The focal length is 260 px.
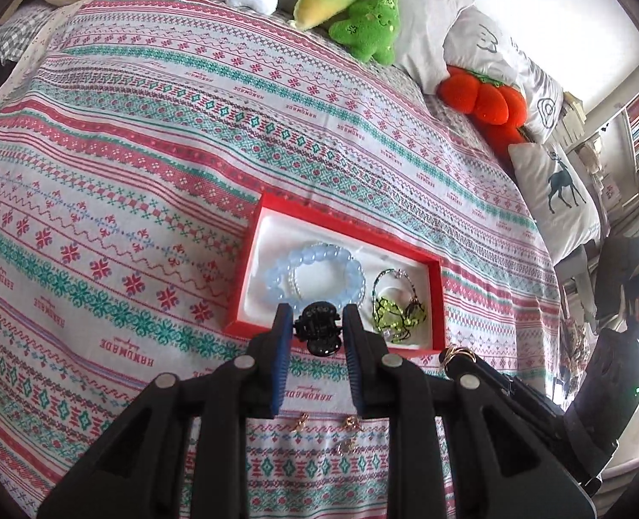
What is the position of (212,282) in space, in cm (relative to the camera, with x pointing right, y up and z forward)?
(-8.0, -1.8, 18.4)

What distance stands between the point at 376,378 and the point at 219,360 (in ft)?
0.425

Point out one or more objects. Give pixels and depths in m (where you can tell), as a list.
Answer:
- pale blue bead bracelet [319,258]
- red box [348,231]: 0.205 m

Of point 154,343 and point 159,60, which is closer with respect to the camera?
point 154,343

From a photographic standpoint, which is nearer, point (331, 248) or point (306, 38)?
point (331, 248)

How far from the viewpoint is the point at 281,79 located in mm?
282

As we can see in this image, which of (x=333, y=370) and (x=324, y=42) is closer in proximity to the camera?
(x=333, y=370)

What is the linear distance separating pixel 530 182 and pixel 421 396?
823 mm

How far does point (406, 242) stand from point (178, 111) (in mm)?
282

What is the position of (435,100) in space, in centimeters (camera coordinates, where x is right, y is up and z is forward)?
(34.6, 46.5, 61.2)

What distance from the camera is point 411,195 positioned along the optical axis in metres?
0.339

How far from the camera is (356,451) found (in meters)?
0.184

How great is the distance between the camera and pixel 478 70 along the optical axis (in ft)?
1.791

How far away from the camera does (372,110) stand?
32.9 cm

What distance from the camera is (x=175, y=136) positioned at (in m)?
0.192

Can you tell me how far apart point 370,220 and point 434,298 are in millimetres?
105

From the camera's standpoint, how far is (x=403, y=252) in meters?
0.227

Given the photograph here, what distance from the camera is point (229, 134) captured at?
218 millimetres
